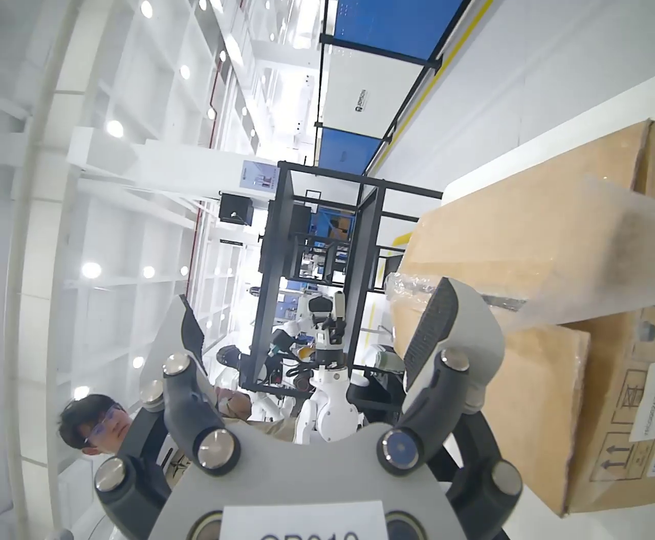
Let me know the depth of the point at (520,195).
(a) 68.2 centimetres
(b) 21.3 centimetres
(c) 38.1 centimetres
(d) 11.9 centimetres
(b)
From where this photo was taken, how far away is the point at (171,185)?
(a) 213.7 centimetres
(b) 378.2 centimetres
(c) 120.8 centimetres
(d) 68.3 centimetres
(b)
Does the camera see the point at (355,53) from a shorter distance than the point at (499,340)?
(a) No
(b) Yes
(a)
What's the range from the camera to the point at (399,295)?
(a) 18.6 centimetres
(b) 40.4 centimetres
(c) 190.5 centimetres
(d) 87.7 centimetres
(b)
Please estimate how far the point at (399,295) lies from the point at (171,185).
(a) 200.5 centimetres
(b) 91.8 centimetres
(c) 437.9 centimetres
(c)
